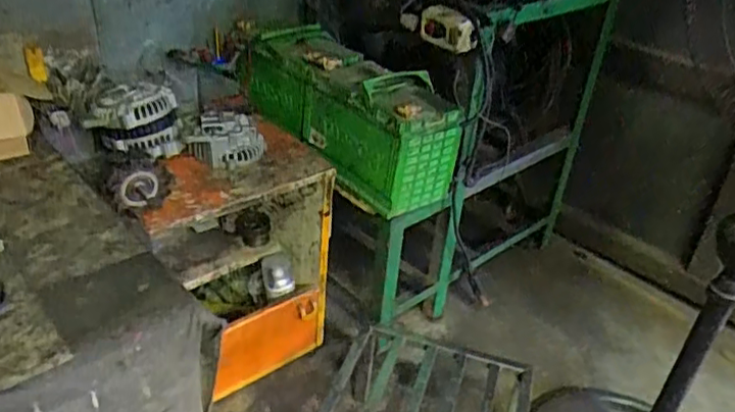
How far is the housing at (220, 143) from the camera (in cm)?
118.5
